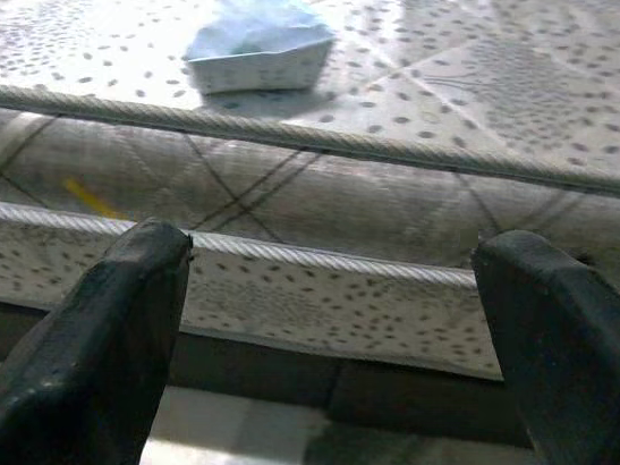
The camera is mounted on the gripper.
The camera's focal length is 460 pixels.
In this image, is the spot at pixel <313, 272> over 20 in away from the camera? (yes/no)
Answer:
No
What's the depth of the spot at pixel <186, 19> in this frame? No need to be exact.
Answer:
13 in
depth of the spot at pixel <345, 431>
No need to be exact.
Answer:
22 in
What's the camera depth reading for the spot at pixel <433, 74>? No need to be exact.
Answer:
12 in
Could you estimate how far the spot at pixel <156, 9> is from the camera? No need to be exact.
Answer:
13 in
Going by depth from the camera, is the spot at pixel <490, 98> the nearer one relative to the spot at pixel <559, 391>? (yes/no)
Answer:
No
